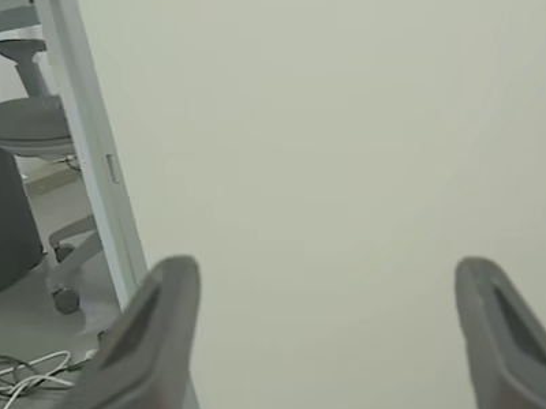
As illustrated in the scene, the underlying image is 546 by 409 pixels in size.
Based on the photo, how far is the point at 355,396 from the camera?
2.410 ft

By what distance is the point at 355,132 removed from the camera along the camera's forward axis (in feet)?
2.063

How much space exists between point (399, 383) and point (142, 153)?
383 mm

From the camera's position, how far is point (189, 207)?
0.772 meters

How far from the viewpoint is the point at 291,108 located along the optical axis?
65.8cm

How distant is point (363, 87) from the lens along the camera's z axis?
2.007 ft

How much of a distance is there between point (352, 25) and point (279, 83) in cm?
9.7

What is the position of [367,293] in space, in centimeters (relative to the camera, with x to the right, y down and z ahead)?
(9.7, 9.3, 68.2)

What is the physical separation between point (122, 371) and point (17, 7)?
1.003 metres

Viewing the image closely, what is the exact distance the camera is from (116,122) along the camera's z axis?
781 millimetres

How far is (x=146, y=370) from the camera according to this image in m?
0.083

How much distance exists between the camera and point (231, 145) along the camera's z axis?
0.710 metres

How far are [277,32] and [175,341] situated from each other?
578 millimetres

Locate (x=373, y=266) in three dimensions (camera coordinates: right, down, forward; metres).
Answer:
(0.101, 0.063, 0.667)

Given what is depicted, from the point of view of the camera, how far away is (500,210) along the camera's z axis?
1.901 ft

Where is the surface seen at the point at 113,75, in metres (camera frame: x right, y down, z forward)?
(-0.172, -0.140, 0.760)
